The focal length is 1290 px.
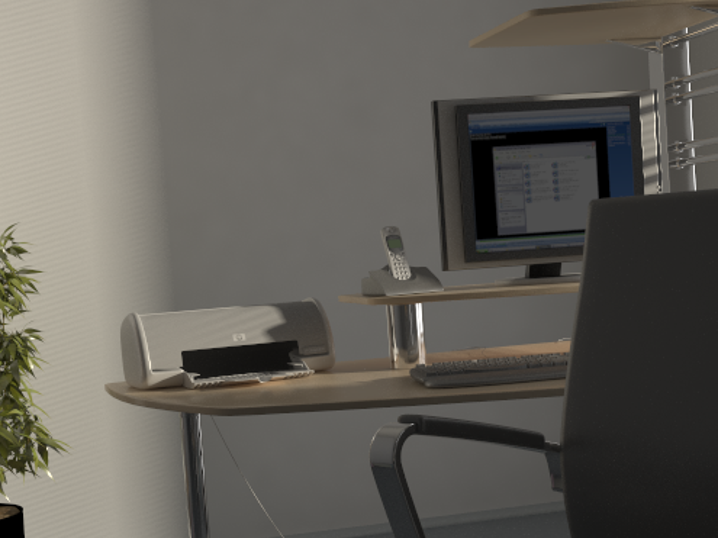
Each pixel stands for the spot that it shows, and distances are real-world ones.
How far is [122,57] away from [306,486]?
61.5 inches

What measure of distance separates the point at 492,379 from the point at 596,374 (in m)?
0.56

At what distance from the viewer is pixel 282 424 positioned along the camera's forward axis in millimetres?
4370

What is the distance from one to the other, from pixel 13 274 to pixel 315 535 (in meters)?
1.36

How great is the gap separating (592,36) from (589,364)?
4.84ft

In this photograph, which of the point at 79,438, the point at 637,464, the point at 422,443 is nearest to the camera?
the point at 637,464

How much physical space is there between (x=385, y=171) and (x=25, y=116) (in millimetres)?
1208

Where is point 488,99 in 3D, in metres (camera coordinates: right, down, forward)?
(0.29, -0.37, 2.86)

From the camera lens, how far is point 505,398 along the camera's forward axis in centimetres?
223

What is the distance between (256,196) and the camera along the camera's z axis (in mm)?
4346

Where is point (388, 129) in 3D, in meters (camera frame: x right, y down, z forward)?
(0.10, -0.48, 4.46)

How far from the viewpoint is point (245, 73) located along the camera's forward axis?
171 inches

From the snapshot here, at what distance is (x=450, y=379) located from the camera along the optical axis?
7.72 ft

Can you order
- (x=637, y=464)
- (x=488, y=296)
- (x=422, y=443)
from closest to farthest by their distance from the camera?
(x=637, y=464)
(x=488, y=296)
(x=422, y=443)

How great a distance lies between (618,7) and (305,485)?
7.34 ft

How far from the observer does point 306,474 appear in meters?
4.39

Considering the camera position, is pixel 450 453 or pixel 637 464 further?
pixel 450 453

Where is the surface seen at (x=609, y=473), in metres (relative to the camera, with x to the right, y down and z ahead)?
(0.34, 0.28, 1.74)

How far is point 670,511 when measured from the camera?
5.55ft

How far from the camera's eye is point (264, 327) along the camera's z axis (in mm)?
2773

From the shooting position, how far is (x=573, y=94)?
9.48ft

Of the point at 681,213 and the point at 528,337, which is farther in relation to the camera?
the point at 528,337

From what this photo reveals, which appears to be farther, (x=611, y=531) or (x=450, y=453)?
(x=450, y=453)
